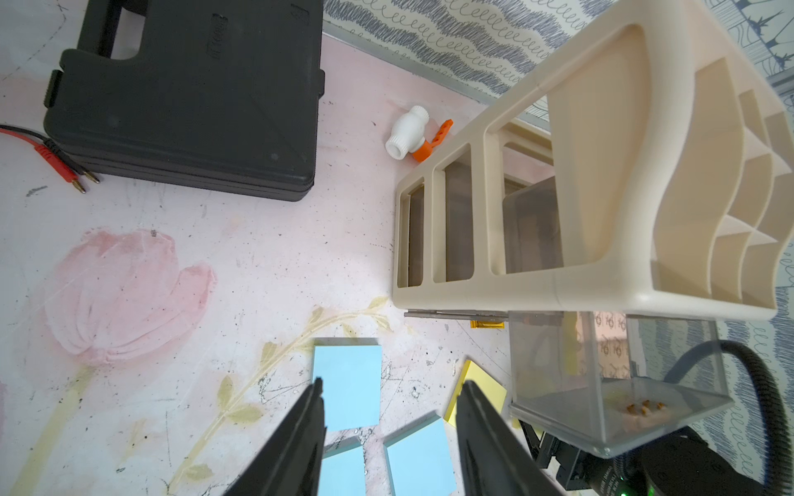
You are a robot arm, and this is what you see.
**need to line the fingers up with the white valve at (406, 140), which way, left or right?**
right

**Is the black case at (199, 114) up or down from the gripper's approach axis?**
up

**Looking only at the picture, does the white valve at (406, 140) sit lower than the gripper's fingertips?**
no

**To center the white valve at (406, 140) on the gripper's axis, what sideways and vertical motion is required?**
2.0 centimeters right / 3.3 centimeters up

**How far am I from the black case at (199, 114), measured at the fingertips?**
25.6 centimeters

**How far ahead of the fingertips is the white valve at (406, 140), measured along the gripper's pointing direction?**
32.5 centimeters

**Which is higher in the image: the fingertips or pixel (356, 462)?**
the fingertips

